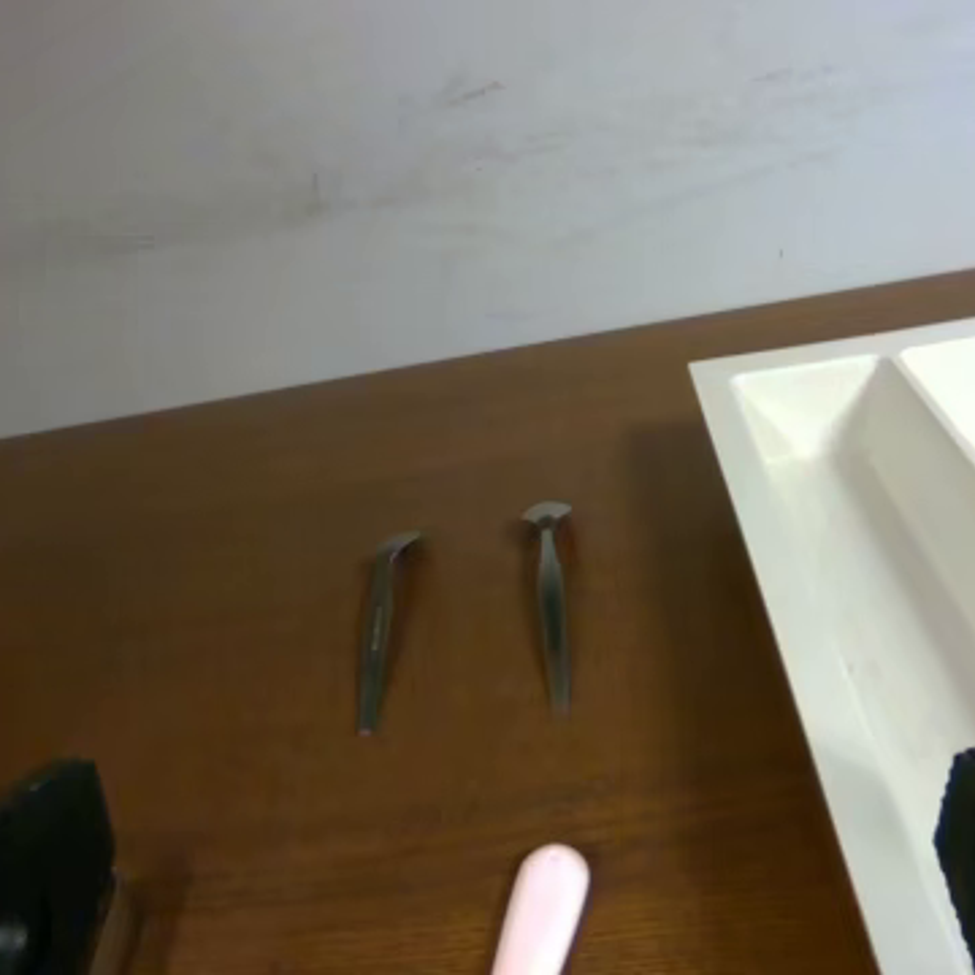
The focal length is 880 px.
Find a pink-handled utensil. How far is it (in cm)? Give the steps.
Pixel: (548, 892)
Endpoints: (511, 905), (577, 921)
Size in the image = √((577 - 511)² + (921 - 905)²) = 68 px
Actual size ≈ 1.9 cm
Distance from the camera = focal length × actual size / size in the image = 880 × 1.9 / 68 = 24.6 cm
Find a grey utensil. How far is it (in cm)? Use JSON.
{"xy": [380, 610], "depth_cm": 39.2}
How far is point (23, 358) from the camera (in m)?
0.624
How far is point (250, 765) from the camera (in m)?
0.331
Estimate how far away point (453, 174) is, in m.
0.562
